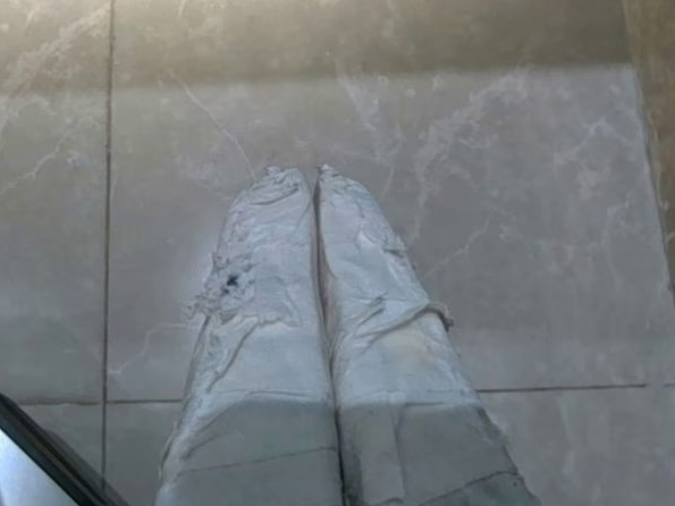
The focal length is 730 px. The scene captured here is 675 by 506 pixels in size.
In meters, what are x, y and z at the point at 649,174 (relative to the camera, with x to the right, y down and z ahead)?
(0.316, -0.082, 0.786)

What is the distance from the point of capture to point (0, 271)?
2.333 ft

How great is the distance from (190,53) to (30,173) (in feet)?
0.71

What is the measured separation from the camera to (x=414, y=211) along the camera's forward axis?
2.496ft

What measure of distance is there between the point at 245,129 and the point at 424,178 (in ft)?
0.64

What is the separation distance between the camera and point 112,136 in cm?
75.1

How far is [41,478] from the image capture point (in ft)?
1.50

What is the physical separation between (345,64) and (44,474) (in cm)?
52.3

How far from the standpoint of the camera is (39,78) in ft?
2.48

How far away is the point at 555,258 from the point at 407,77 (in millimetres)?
242

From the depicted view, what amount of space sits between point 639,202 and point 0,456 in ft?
2.11

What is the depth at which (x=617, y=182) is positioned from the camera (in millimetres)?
784

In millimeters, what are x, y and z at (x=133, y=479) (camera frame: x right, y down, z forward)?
(-198, 217, 685)

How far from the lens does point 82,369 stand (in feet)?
2.29

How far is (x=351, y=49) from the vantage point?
0.80 meters

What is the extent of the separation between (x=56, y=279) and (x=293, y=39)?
1.189ft

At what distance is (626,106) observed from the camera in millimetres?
802

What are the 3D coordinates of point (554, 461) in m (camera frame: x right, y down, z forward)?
(0.201, 0.196, 0.719)
